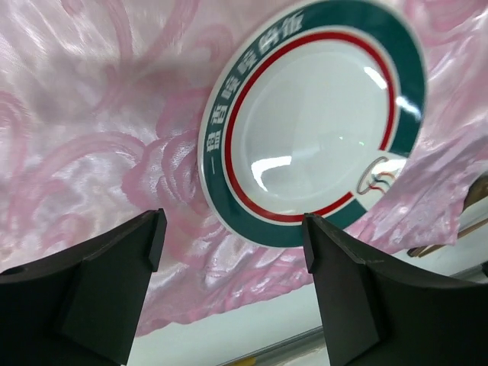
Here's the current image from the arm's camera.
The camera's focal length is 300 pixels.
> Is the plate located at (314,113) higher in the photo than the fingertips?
yes
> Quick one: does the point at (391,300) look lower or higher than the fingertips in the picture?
lower
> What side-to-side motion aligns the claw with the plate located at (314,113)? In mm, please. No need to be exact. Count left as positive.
-59
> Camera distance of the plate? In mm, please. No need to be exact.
231
